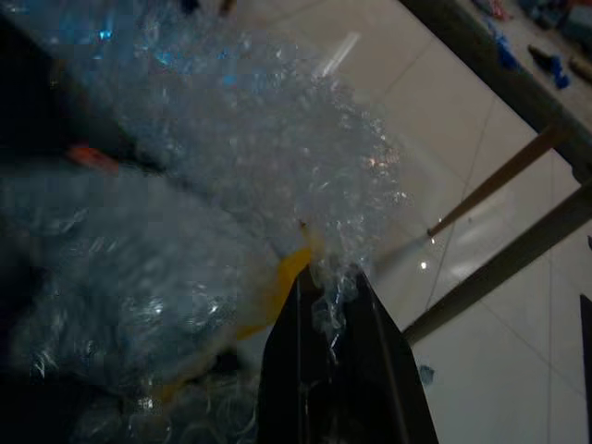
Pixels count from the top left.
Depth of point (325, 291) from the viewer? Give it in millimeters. The depth is 84 mm.
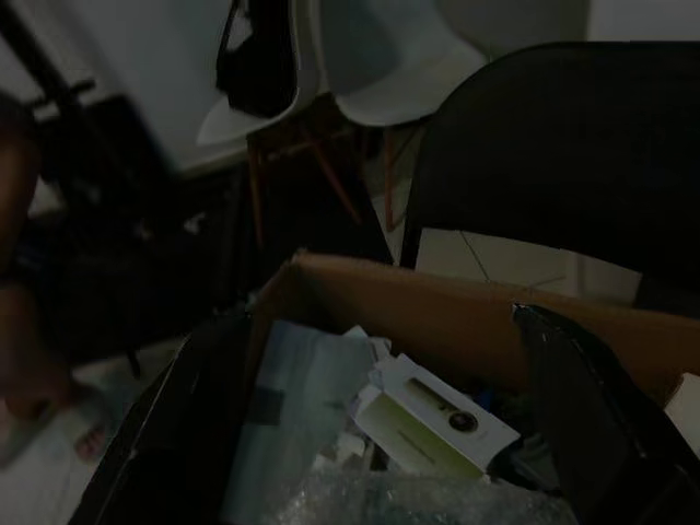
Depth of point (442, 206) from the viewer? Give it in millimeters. The depth is 475 mm.
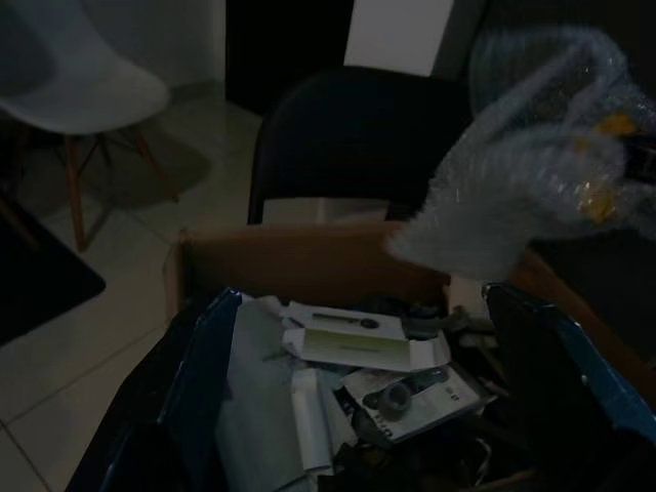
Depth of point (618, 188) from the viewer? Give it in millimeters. The depth is 259 mm.
